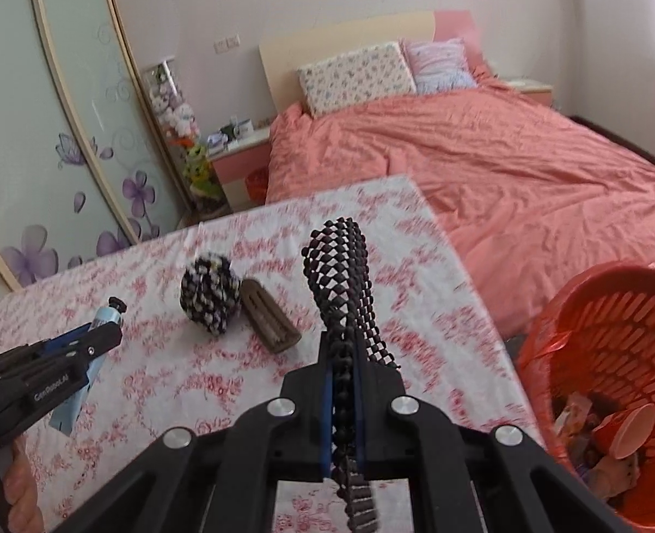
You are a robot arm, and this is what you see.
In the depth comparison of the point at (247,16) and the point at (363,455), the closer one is the point at (363,455).
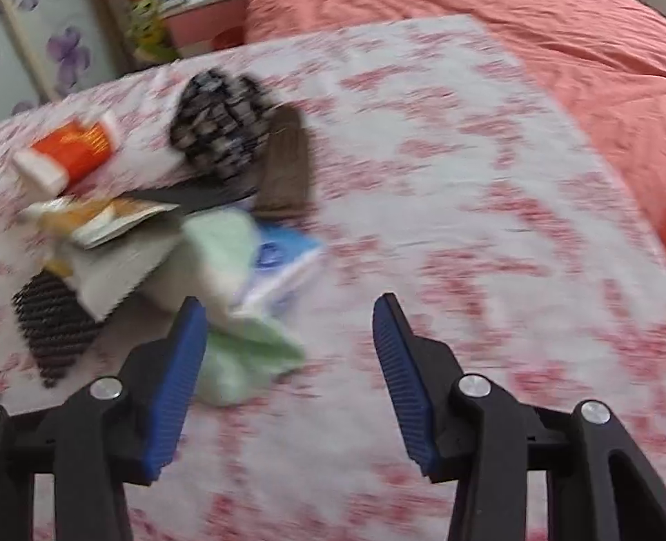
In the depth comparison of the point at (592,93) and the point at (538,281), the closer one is the point at (538,281).
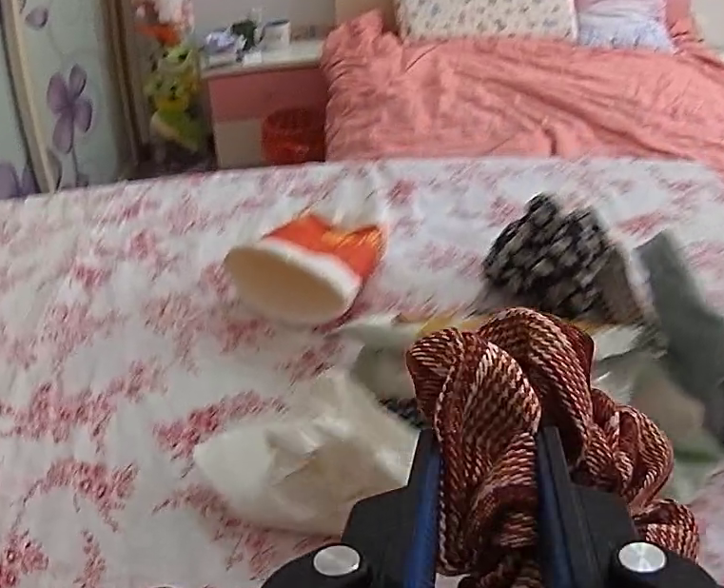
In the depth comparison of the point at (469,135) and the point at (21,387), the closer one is the point at (21,387).
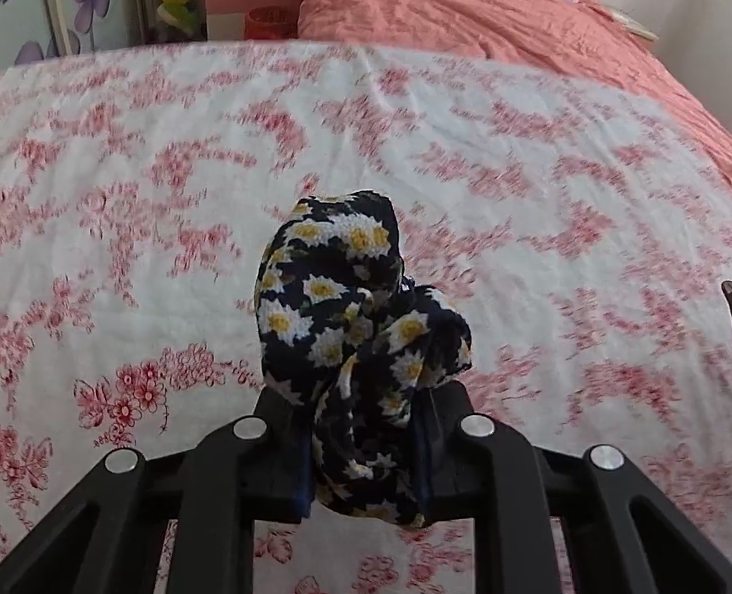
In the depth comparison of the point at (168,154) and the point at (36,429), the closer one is the point at (36,429).
